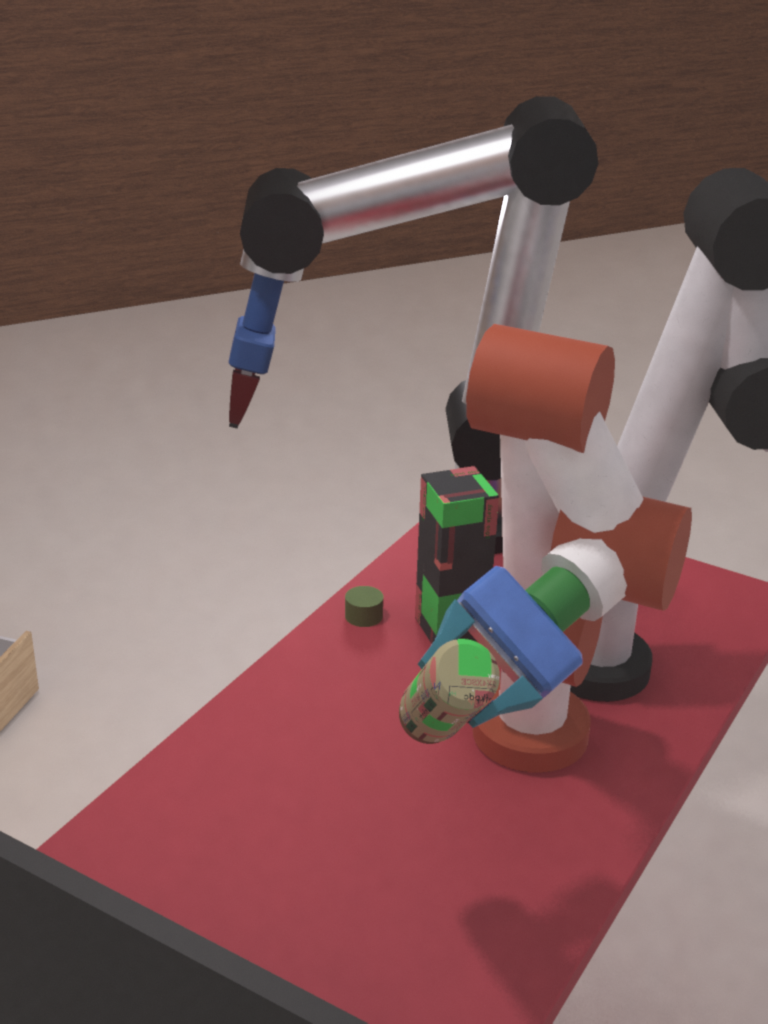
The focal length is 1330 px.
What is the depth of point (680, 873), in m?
2.267
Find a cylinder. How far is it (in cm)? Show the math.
Pixel: (364, 606)
Edge pixels: (364, 586), (364, 626)
Size in pixels = 626 - 586 = 40 px
Actual size: about 5.4 cm
Depth = focal length * actual size / size in pixels = 1330 * 5.4 / 40 = 179.6 cm
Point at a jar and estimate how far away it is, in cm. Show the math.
Pixel: (449, 691)
Edge pixels: (424, 668), (472, 716)
Size in pixels = sqrt((472 - 424)^2 + (716 - 668)^2) = 68 px
Actual size: about 5.9 cm
Depth = focal length * actual size / size in pixels = 1330 * 5.9 / 68 = 115.4 cm
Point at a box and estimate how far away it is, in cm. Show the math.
Pixel: (452, 541)
Edge pixels: (418, 553), (493, 556)
Size in pixels = sqrt((493 - 418)^2 + (556 - 553)^2) = 75 px
Actual size: about 9.8 cm
Depth = focal length * actual size / size in pixels = 1330 * 9.8 / 75 = 173.8 cm
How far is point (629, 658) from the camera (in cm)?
161.0
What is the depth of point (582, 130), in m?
1.586
